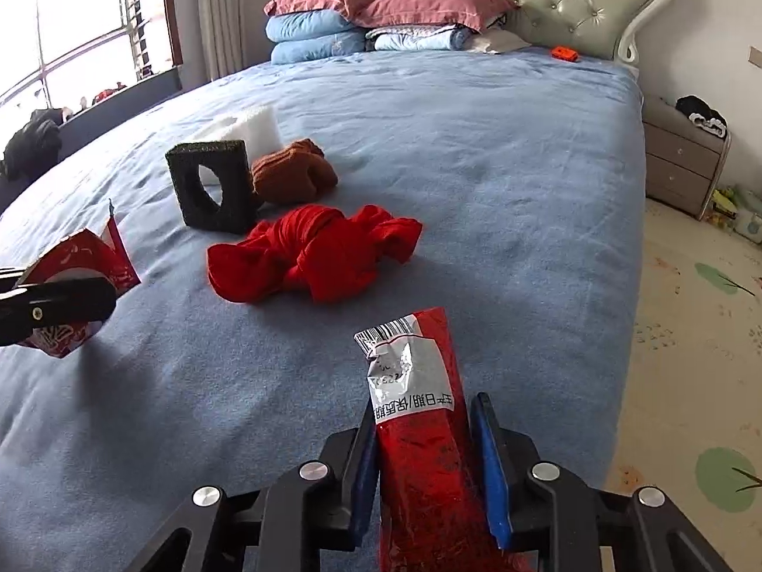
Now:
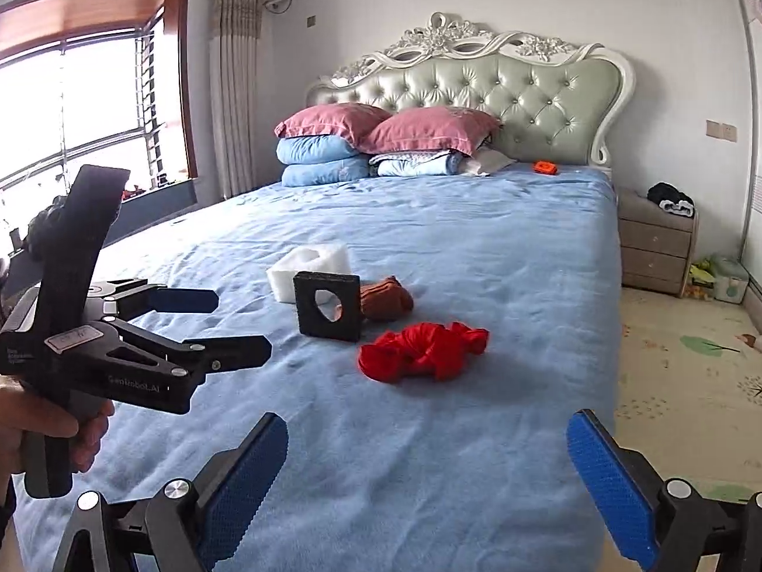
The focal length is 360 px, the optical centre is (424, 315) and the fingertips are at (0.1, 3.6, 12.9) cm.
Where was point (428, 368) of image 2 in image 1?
[302, 284]
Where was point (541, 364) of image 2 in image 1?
[513, 286]
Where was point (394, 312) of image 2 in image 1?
[301, 191]
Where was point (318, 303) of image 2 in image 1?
[203, 184]
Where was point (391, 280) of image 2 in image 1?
[299, 145]
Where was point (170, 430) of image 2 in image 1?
[29, 373]
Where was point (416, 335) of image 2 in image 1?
[290, 228]
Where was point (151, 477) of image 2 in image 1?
[8, 437]
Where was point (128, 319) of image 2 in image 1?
out of view
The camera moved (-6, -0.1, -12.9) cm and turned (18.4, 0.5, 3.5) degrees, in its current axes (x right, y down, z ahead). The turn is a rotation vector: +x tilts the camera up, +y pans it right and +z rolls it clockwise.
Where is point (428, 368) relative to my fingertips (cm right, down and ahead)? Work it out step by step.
In image 1: (302, 284)
Lens distortion: small
With the camera's turn undone = (302, 284) rotated by (-18.4, -0.5, -3.5) degrees = (297, 409)
Shift in x = 297 - 428 = -131 px
Pixels from centre = 297 - 424 = -127 px
Depth = (focal length · move right - pixels from centre · move ahead) / shift = (360 · (-6) - (-127) · (-12.9)) / (-131) = (-2160 - 1638.3) / (-131) = -3798.3 / (-131) = 29.0 cm
Right of the camera = (x - centre x) · depth / focal length = (428 - 424) · 29.0 / 360 = 0.3 cm
Down from the camera = (y - centre y) · depth / focal length = (368 - 315) · 29.0 / 360 = 4.3 cm
From the fingertips = (right, down, depth) - fingertips = (0.3, 4.3, 29.0) - (0.1, 3.6, 12.9) = (0.2, 0.7, 16.1) cm
Between the fingers? no
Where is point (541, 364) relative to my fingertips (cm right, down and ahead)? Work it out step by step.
In image 1: (513, 286)
Lens distortion: small
With the camera's turn undone = (513, 286) rotated by (-18.4, -0.5, -3.5) degrees = (513, 398)
Shift in y = 398 - 364 = 34 px
Pixels from centre = 398 - 315 = 83 px
Depth = (focal length · move down - pixels from centre · move ahead) / shift = (360 · (-0.1) - 83 · (-12.9)) / 34 = (-36 - (-1070.7)) / 34 = 1034.7 / 34 = 30.4 cm
Right of the camera ≈ 10.3 cm
Down from the camera ≈ 4.3 cm
From the fingertips = (right, down, depth) - fingertips = (10.3, 4.3, 30.4) - (0.1, 3.6, 12.9) = (10.2, 0.7, 17.5) cm
Between the fingers? no
